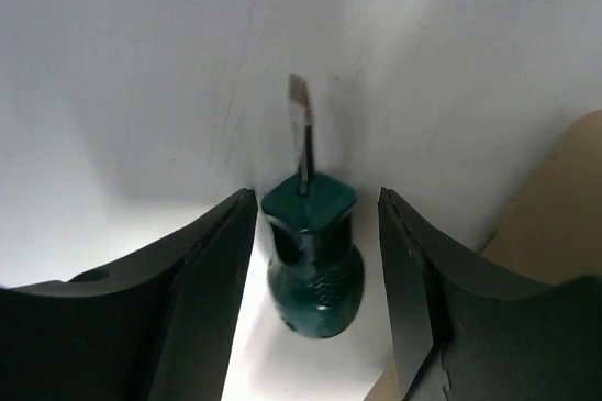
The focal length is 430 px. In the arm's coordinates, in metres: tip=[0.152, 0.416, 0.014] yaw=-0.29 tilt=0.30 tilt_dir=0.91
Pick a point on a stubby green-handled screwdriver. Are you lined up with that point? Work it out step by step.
Stubby green-handled screwdriver: pixel (312, 258)
Spot straight below the gripper: (316, 197)
Error right in the picture ≈ -0.003 m
Error up in the picture ≈ -0.002 m
Picture right, in the arm's axes = (cos(yaw), sin(yaw)) = (cos(-0.29), sin(-0.29)) = (0.958, -0.286)
Picture up, in the arm's axes = (-sin(yaw), cos(yaw)) = (0.286, 0.958)
Move = error right × picture right + error up × picture up = -0.003 × (0.958, -0.286) + (-0.002) × (0.286, 0.958) = (-0.003, -0.001) m
Goal = tip + move = (0.152, 0.416) + (-0.003, -0.001) = (0.149, 0.415) m
Distance to move = √((-0.003)² + (-0.001)²) = 0.003 m
Lined up (within 0.02 m)? 0.003 < 0.02, so yes
